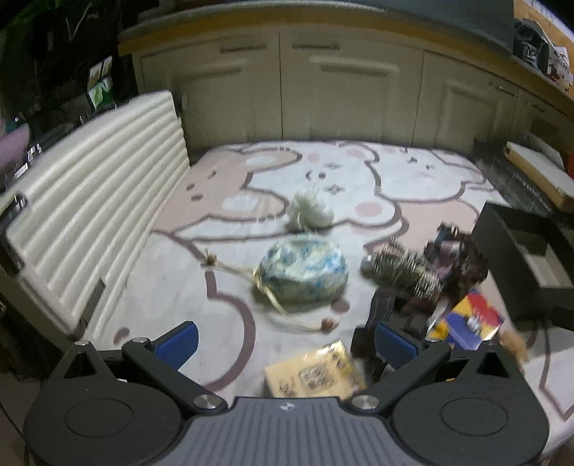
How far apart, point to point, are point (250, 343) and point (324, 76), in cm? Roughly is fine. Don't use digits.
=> Sixty centimetres
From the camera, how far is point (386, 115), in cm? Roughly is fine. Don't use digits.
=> Fifty-eight centimetres
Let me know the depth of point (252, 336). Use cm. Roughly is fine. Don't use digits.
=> Twenty-seven centimetres
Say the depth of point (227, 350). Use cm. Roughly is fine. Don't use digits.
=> Twenty-five centimetres
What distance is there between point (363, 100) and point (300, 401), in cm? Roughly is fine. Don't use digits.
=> Sixty-eight centimetres
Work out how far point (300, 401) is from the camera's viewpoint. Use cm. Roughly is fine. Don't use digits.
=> Six centimetres
